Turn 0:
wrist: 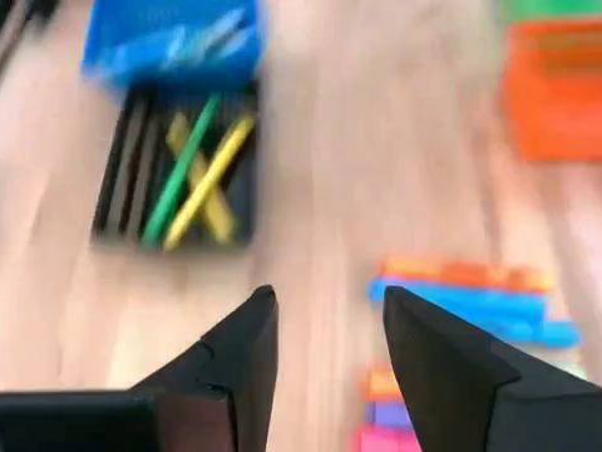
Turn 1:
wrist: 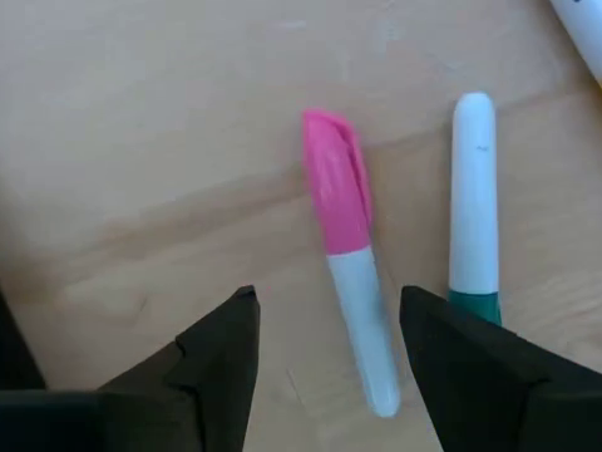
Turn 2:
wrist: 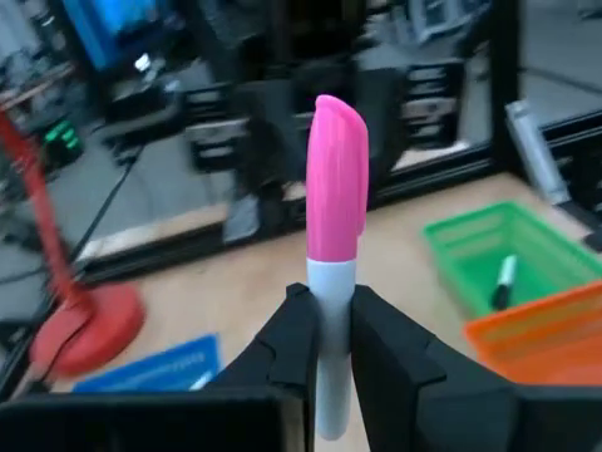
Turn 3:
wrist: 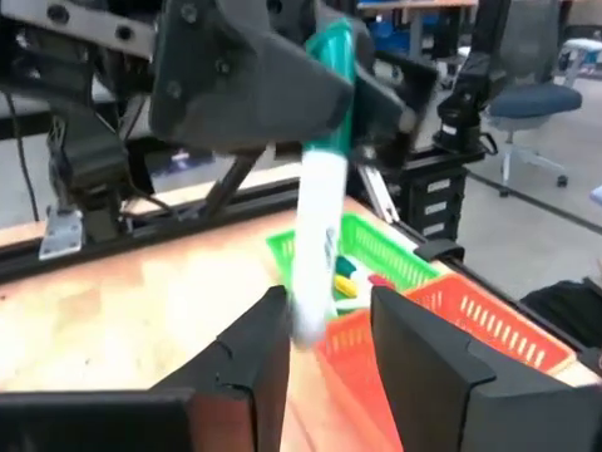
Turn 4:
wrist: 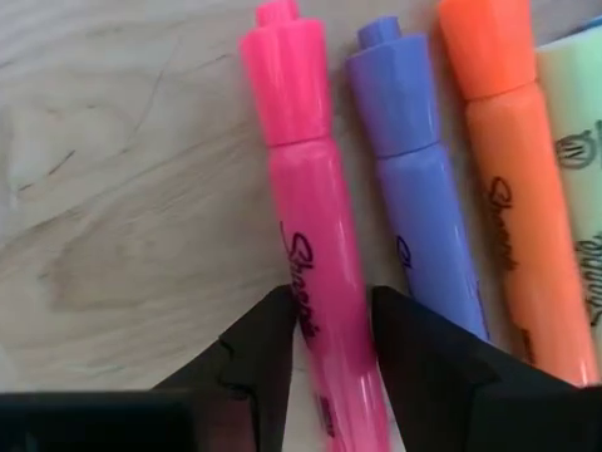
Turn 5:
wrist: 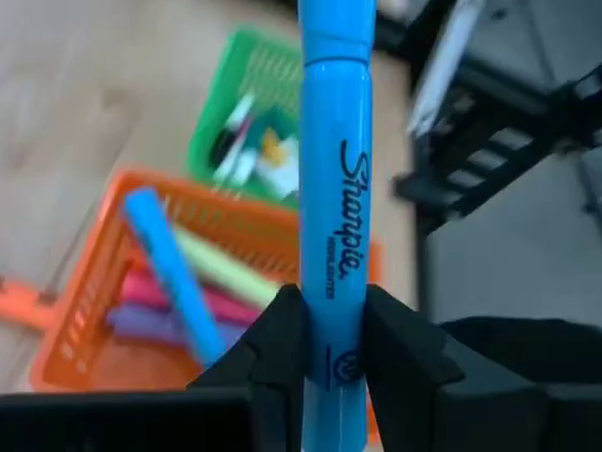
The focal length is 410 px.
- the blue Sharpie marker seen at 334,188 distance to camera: 0.089 m
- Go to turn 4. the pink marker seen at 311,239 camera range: 0.090 m
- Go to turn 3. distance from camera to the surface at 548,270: 1.725 m
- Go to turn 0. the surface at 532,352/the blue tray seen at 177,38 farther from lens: the blue tray seen at 177,38
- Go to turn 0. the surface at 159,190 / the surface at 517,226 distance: 0.293 m
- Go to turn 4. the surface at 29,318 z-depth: 0.100 m
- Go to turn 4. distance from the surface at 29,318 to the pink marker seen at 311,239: 0.075 m
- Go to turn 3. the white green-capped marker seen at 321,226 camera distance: 0.106 m
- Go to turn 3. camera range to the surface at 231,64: 0.130 m
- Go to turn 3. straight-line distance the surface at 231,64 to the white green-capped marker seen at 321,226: 0.064 m
